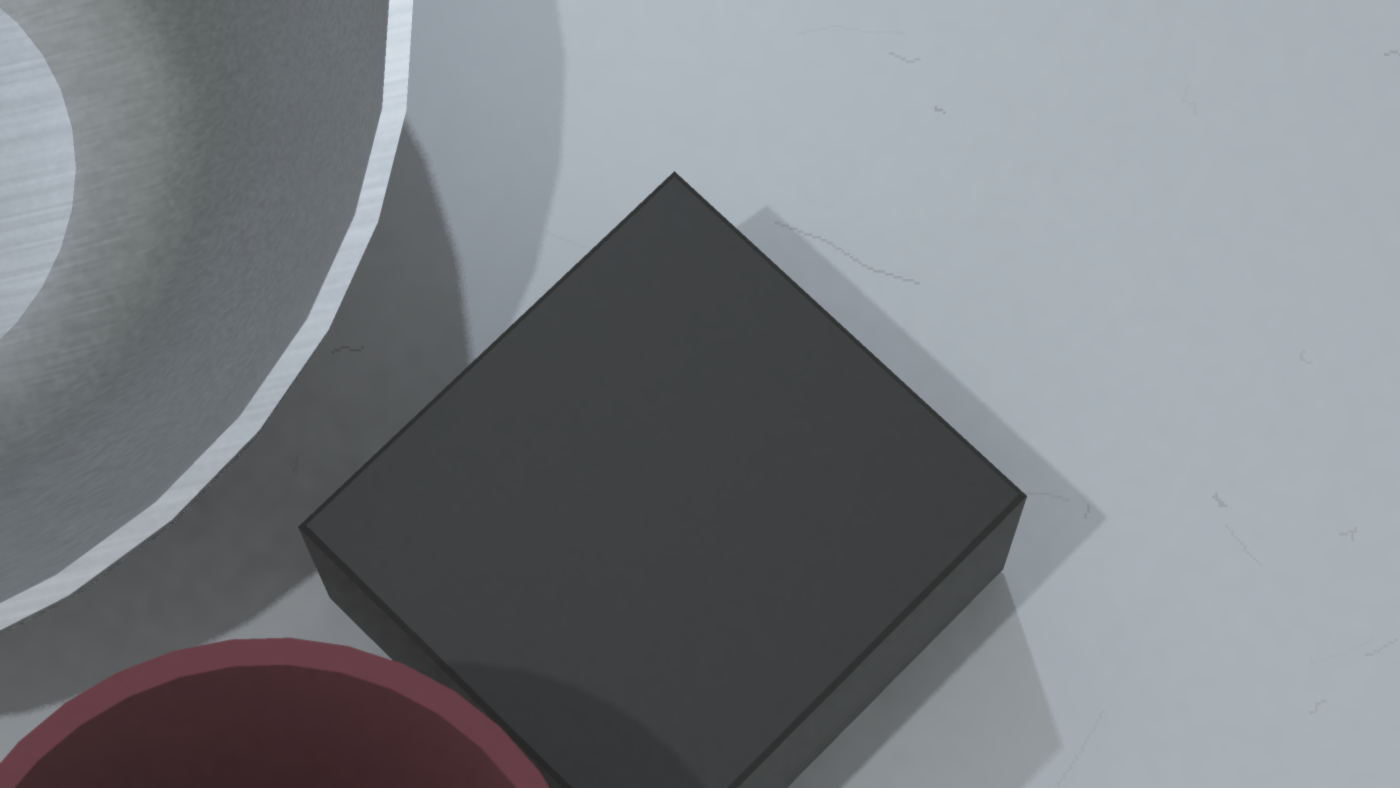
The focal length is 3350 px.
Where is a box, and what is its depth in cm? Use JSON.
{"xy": [668, 519], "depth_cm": 41.8}
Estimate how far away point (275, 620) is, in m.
0.453
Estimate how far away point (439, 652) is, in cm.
41.3
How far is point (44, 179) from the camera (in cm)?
46.9
